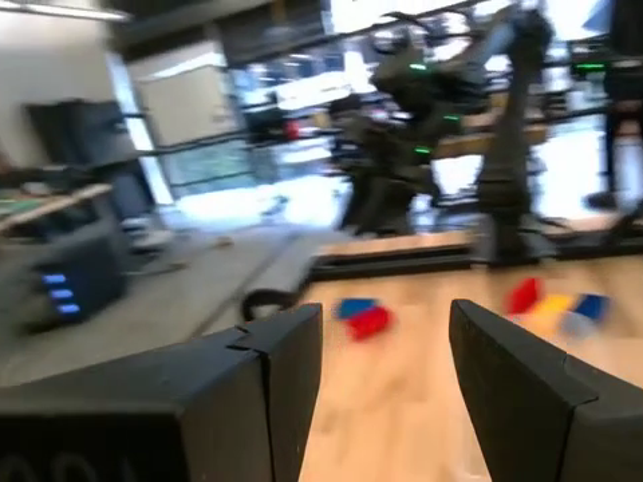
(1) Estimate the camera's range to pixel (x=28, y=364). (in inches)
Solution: Estimated at 110.1 inches.
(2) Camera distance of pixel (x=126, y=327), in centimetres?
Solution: Around 295.8 centimetres.
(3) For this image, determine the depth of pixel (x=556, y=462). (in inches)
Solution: About 2.3 inches.
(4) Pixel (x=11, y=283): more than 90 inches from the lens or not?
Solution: Yes
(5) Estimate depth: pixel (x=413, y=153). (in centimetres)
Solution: Around 52.4 centimetres.
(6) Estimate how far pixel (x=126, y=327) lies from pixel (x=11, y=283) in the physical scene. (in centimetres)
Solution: They're about 112.8 centimetres apart.
